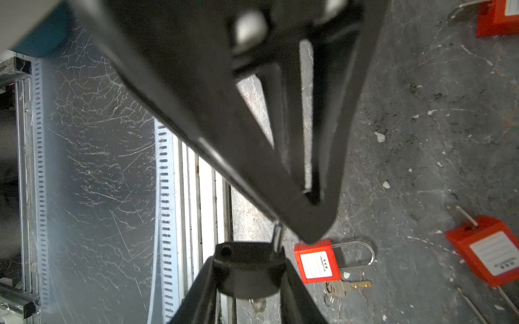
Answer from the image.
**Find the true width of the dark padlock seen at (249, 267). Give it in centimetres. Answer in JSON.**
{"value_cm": 3.2}

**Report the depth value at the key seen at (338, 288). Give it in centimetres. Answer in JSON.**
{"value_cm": 22.6}

